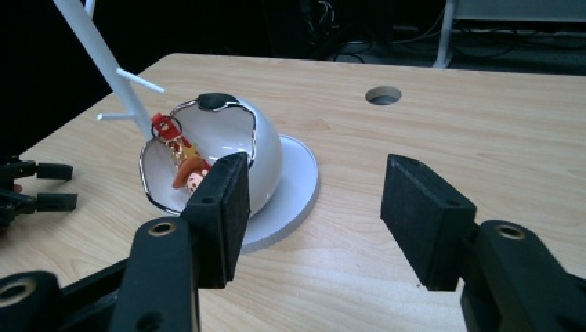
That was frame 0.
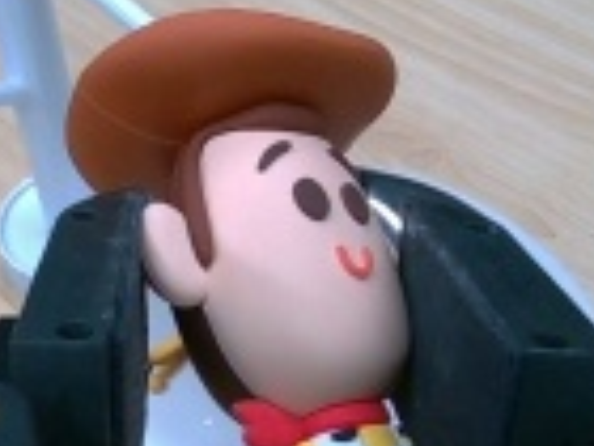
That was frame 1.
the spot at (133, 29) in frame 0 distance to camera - 114.8 cm
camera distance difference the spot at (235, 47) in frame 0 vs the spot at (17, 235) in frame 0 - 121.1 cm
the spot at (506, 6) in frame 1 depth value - 42.3 cm
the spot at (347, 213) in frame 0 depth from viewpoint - 29.9 cm
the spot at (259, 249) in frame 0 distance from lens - 28.8 cm
